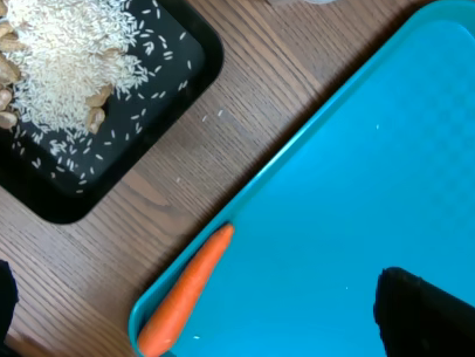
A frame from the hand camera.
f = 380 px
In the approach direction, what's the distance between the fingertips and the teal tray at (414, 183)? -> 8.6 inches
Specify the displacement of the fingertips to the carrot, resolved along the gripper's left-right, up-down and forward-back axes. -> 1.3 inches left, 8.5 inches down and 5.8 inches forward
How far should the hand move laterally to line up with the teal tray? -> 7.7 inches right
